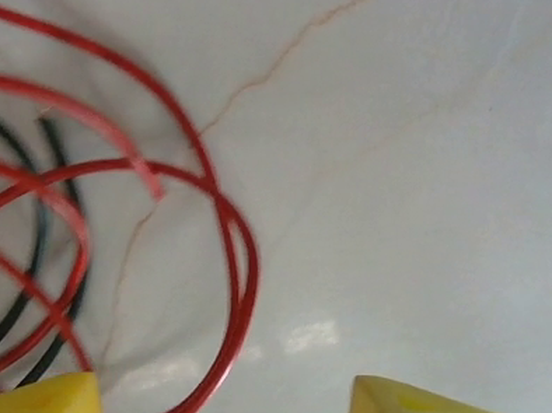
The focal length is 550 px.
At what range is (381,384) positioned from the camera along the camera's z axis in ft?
0.288

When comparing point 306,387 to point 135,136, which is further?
point 306,387

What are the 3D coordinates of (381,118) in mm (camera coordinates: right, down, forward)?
(28, -24, 153)

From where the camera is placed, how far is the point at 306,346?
164 millimetres

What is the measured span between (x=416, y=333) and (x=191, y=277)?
0.071m

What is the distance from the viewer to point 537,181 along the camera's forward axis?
0.167 metres

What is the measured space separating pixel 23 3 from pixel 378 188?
0.343ft

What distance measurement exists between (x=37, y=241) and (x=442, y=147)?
0.373 ft

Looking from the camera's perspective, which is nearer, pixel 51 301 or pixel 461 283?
pixel 51 301

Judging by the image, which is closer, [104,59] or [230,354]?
[104,59]

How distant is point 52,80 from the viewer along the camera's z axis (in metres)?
0.133

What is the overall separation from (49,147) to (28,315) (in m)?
0.047

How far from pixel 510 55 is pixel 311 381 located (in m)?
0.109

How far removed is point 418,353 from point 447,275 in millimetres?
26

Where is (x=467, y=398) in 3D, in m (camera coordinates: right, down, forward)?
(0.060, 0.061, 0.180)

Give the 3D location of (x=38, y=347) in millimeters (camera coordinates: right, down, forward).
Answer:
(-66, 40, 148)

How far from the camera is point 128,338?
15.2 cm

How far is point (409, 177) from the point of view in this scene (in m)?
0.159

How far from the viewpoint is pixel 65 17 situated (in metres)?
0.130

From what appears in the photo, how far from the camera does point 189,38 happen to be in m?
0.138

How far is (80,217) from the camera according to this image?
0.140m
